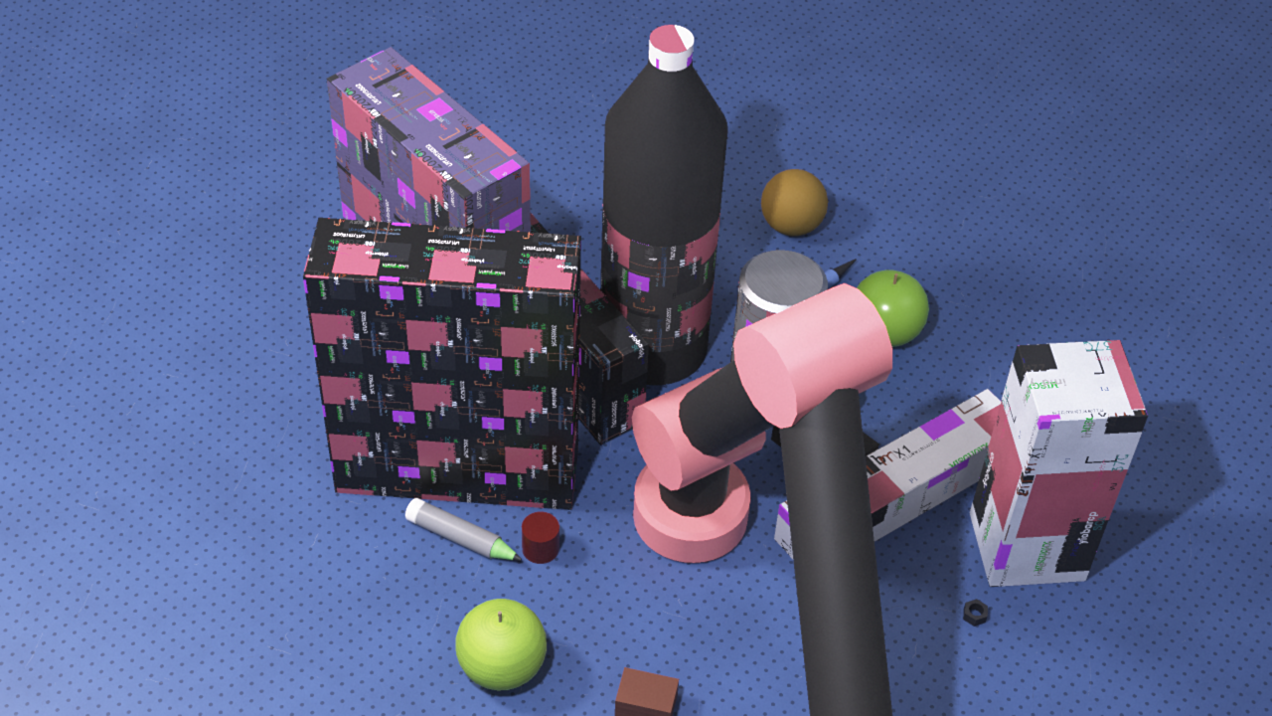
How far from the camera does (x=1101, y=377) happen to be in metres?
1.21

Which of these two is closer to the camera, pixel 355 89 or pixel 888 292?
pixel 355 89

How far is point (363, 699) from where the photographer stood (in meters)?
1.25

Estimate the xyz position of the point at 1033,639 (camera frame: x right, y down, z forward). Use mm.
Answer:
(283, 201, 1299)

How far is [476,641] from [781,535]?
0.820 feet

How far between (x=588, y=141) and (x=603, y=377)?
358mm

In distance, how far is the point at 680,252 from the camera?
133.6 centimetres

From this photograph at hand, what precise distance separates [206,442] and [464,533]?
224 millimetres

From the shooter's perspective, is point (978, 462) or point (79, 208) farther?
point (79, 208)

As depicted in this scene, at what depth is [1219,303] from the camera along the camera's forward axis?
1.53 metres

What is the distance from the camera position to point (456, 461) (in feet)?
4.35

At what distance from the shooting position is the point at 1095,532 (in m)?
1.29

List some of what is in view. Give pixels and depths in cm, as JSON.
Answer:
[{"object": "bottle", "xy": [664, 206], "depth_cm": 129.9}, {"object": "nut", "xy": [976, 607], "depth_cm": 131.1}]

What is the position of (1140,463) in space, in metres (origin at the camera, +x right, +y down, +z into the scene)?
(0.390, 0.082, 1.409)

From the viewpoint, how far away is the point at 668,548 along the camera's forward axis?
1322 millimetres

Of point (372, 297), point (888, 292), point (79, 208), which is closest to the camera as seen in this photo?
point (372, 297)

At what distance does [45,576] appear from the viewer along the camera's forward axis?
130.7cm

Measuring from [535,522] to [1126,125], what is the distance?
713mm
